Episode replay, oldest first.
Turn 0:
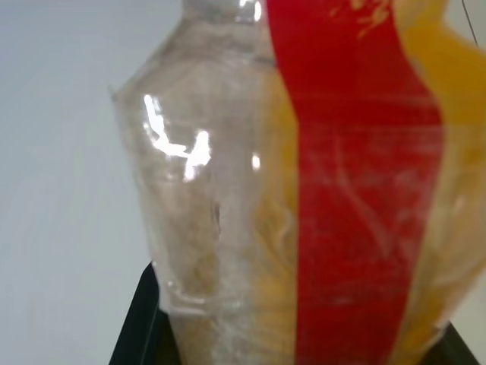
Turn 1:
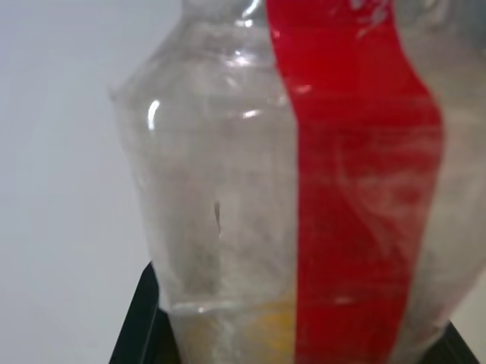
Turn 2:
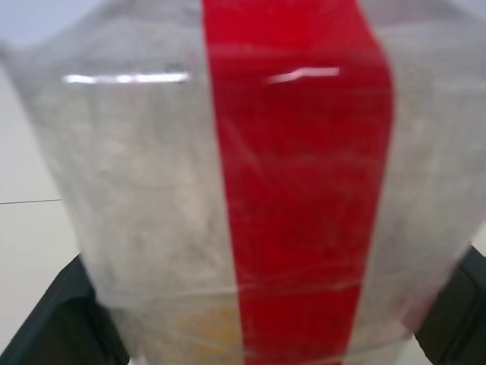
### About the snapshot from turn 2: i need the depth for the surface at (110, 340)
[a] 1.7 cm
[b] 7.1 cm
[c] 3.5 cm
b

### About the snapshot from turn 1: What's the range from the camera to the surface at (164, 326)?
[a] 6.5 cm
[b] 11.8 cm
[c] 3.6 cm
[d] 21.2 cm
a

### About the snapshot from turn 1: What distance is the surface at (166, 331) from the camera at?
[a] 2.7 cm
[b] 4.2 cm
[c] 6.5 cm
c

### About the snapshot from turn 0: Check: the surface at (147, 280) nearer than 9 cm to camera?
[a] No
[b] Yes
b

